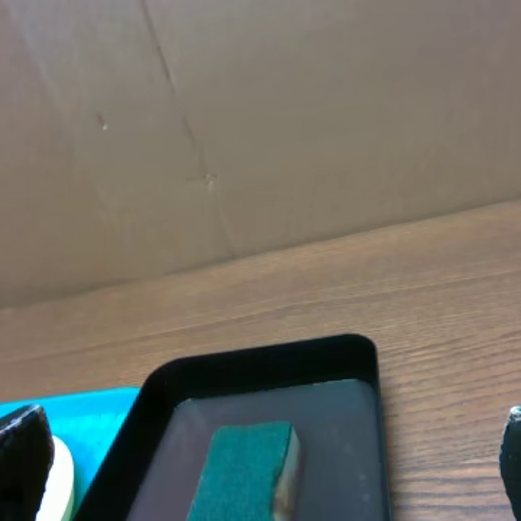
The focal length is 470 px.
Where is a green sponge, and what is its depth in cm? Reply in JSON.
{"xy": [246, 486], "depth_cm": 27.3}
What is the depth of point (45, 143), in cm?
60.6
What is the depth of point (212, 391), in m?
0.396
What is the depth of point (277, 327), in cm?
47.1
